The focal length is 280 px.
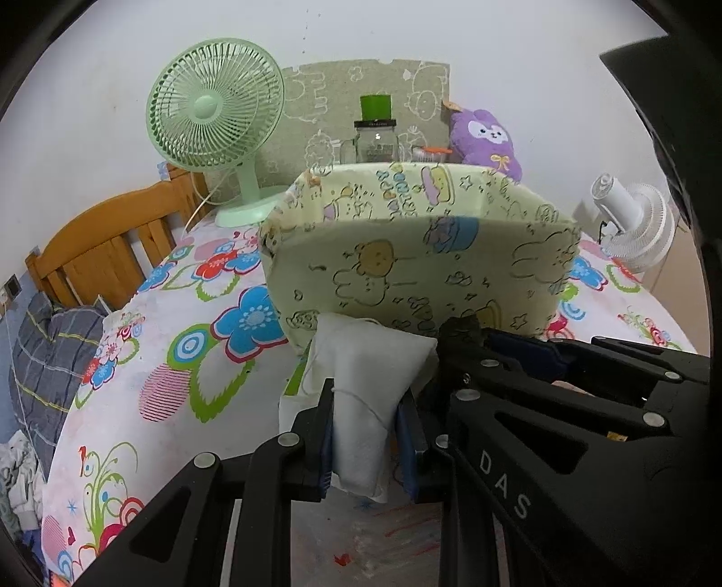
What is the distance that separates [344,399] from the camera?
9.4 cm

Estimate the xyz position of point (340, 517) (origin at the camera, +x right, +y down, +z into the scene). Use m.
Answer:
(-0.012, 0.102, 0.113)

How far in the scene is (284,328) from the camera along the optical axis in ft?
0.565

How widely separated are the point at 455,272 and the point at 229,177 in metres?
0.573

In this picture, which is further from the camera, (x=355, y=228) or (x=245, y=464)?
(x=355, y=228)

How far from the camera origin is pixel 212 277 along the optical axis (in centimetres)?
29.4

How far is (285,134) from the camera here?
0.474 meters

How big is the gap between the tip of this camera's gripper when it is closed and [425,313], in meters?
0.063

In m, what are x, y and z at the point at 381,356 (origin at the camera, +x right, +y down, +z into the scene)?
(0.007, 0.016, 0.108)

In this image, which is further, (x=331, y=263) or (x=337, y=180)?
(x=337, y=180)

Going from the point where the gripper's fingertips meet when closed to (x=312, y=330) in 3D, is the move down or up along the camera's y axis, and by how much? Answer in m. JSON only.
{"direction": "up", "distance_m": 0.026}

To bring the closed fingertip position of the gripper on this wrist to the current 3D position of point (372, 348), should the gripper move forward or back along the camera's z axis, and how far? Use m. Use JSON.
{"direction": "back", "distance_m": 0.020}

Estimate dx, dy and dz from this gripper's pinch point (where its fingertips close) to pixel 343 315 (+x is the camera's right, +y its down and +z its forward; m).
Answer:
(-0.011, -0.035, 0.025)

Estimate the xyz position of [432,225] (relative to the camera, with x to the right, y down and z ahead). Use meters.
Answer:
(0.033, -0.043, 0.125)

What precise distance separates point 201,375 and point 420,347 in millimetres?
170

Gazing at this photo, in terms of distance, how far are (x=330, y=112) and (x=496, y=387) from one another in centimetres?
58.9

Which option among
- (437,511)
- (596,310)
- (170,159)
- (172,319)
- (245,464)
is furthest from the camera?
(170,159)

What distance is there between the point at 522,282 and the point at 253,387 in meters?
0.190

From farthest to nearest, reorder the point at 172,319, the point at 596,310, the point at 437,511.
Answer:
the point at 172,319 > the point at 596,310 > the point at 437,511

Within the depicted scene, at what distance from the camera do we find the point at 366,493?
0.269 ft

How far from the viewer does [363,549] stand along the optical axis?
3.90 inches

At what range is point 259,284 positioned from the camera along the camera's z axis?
0.270m

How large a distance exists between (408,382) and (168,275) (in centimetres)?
36.8

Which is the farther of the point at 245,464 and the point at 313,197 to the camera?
the point at 313,197

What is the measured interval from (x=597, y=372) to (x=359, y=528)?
135 mm

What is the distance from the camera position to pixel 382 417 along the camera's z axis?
9.4 cm

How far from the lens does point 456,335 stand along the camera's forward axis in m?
0.138
